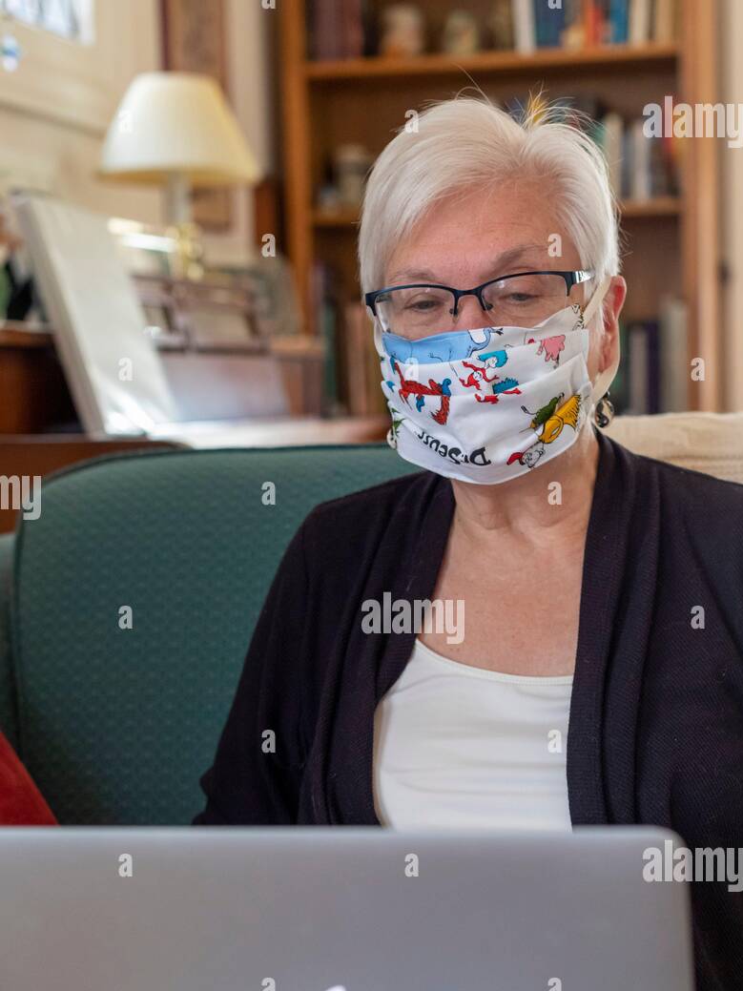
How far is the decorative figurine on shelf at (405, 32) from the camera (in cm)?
419.1
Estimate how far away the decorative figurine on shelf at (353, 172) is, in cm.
430.5
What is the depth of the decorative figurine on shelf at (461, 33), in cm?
416.0
